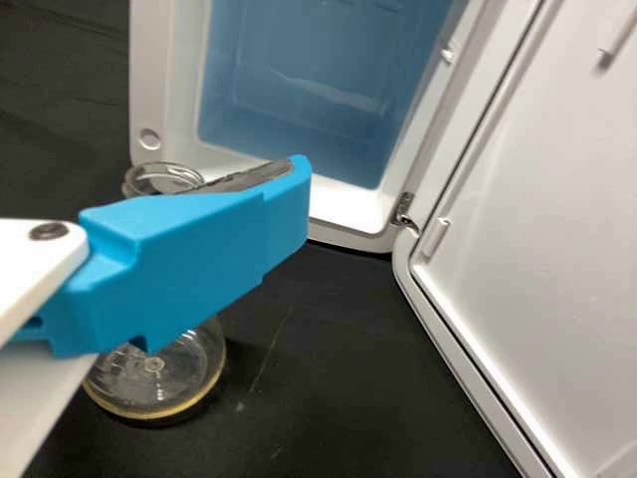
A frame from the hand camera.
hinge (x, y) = column 403, row 211
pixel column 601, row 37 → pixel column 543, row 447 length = 23 centimeters.
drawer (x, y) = Can't see any drawer.
